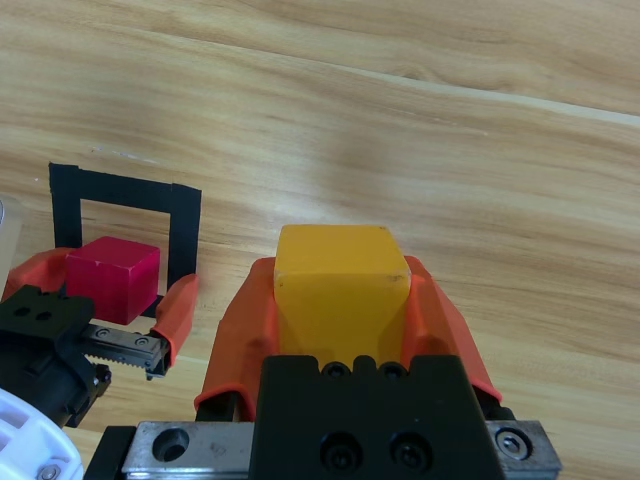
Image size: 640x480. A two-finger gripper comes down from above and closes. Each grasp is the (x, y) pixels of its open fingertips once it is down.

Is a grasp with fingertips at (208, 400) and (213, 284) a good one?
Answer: No

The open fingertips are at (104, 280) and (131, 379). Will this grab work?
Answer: No

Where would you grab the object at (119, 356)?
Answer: [[148, 384], [157, 290]]

